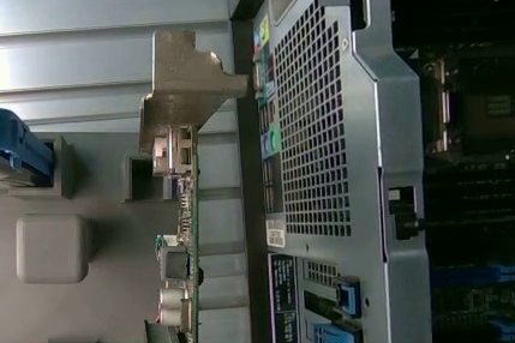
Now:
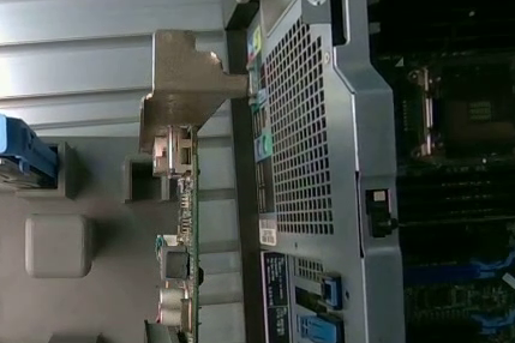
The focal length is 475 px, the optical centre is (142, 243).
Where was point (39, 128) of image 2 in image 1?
[34, 124]
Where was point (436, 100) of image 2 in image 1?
[453, 93]
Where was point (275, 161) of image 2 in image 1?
[284, 158]
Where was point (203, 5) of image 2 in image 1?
out of view
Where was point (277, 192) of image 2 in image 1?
[287, 191]
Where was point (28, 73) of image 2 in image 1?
[24, 66]
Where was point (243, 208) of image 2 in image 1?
[249, 208]
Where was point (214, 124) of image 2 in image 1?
[217, 119]
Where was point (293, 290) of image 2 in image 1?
[302, 294]
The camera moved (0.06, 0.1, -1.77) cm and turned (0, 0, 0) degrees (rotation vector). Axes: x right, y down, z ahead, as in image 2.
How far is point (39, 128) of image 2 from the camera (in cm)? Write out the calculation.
Same point in image 1: (34, 124)
Lens distortion: small
With the camera's turn undone = (34, 124) rotated by (0, 0, 0) degrees = (34, 124)
Shift in x = 34 - 39 = -5 px, too small to triangulate
Estimated depth: about 35.7 cm
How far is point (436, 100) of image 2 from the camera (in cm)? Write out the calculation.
Same point in image 1: (453, 93)
Lens distortion: small
With the camera's turn undone = (453, 93) rotated by (0, 0, 0) degrees = (453, 93)
Shift in x = 453 - 436 = 17 px
Pixels from centre = 453 - 142 = 311 px
Depth = (focal length * move right - pixels from centre * move ahead) / shift = (475 * 0.06 - 311 * (-1.77)) / 17 = (28.5 - (-550.47)) / 17 = 578.97 / 17 = 34.1 cm
